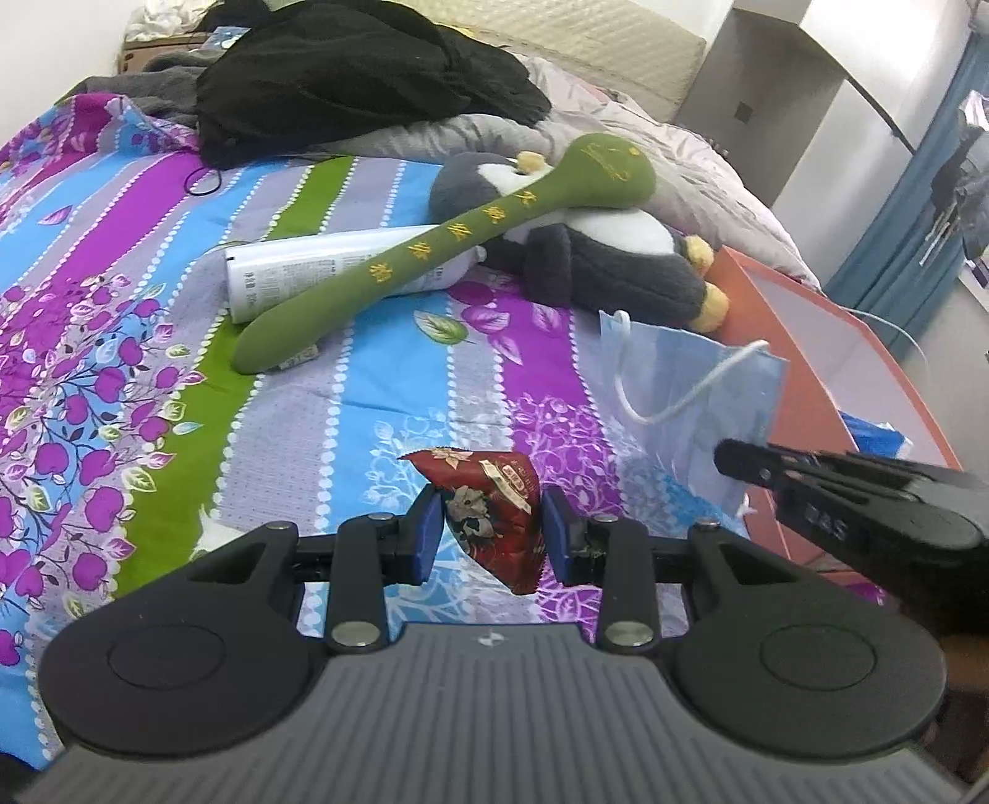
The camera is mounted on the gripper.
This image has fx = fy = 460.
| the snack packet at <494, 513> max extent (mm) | 50 |
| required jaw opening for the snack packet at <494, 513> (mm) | 34 |
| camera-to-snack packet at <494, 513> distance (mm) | 142 |
